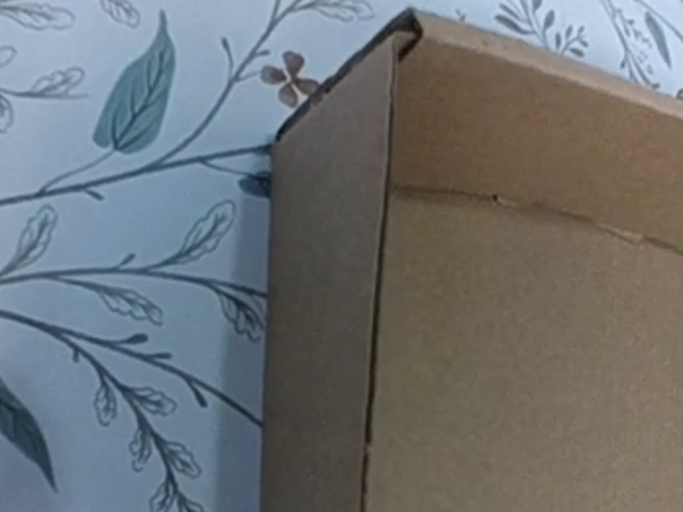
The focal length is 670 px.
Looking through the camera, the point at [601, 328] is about 0.183 meters away.
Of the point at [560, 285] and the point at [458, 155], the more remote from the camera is the point at [560, 285].
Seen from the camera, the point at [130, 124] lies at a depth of 0.136 meters.
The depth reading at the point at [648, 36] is 0.226 meters.
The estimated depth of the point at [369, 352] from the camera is 0.097 meters.
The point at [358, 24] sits 0.166 meters from the camera.
